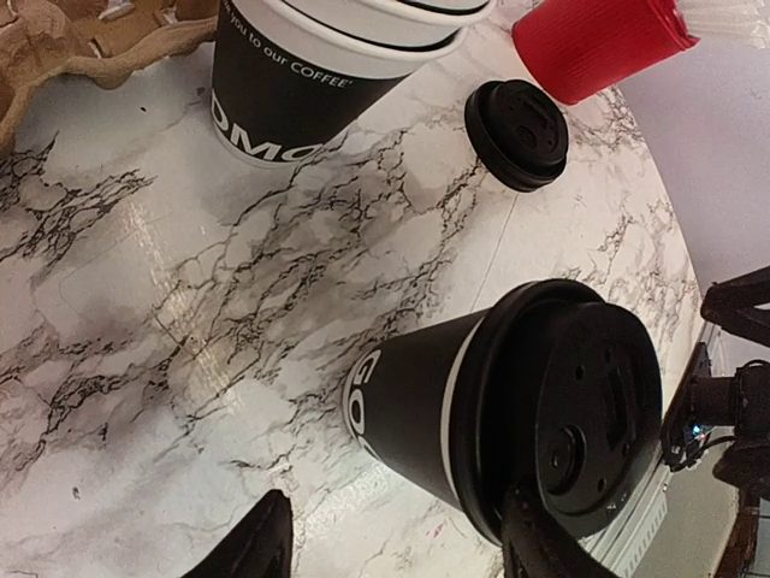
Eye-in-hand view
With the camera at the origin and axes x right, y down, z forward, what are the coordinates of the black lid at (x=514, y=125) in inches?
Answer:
[3.3, -4.6, 10.0]
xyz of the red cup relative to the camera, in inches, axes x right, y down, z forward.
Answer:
[6.4, -8.5, 11.1]
